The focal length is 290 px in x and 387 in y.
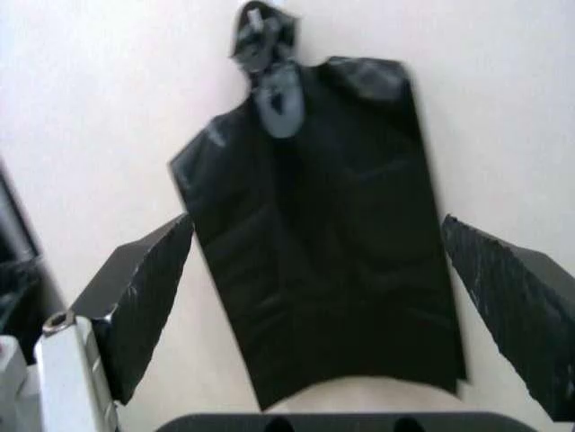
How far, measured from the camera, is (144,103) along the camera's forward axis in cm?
46.3

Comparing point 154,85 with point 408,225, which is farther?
point 154,85

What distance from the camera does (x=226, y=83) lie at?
417 mm

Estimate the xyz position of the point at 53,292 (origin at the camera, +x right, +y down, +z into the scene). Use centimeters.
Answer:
(-71.4, 17.4, 89.6)

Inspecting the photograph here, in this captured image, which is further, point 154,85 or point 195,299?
point 195,299

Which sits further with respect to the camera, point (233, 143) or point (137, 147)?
point (137, 147)

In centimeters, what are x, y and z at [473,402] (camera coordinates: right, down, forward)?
(27.6, 20.3, 42.4)

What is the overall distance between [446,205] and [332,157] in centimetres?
15.7

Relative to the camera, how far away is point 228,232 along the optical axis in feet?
1.289

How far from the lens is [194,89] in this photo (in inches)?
17.07

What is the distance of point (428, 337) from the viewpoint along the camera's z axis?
0.372 metres

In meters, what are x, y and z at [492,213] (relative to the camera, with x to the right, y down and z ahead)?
(0.257, -0.004, 0.358)

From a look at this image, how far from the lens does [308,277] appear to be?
0.412 m

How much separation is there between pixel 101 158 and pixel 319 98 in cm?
40.5

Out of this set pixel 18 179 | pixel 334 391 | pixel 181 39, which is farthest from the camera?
pixel 18 179

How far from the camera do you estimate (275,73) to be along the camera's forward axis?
0.346 meters

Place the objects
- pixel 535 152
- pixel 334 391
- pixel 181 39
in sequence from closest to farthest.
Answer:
pixel 535 152
pixel 181 39
pixel 334 391

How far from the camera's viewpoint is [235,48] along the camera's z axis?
1.174 feet

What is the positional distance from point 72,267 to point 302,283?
0.507m

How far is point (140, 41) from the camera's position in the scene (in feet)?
1.440

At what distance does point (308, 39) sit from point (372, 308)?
276 millimetres

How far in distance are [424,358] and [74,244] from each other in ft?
2.141

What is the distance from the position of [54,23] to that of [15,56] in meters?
0.107
